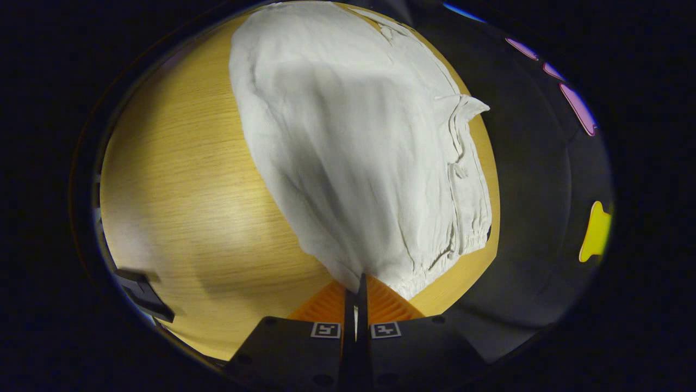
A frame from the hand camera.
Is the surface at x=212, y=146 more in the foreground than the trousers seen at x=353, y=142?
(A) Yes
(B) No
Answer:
(A)
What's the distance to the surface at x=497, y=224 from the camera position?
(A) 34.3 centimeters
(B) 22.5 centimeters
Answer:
(A)
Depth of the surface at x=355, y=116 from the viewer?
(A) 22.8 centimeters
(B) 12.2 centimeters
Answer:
(B)
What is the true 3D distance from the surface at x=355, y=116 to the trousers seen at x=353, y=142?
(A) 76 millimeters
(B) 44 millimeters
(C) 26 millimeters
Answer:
(C)
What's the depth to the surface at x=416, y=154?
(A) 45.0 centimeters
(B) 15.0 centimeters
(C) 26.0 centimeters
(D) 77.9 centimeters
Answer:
(B)
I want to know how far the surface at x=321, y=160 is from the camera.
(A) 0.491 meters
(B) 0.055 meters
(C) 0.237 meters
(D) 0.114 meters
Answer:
(D)
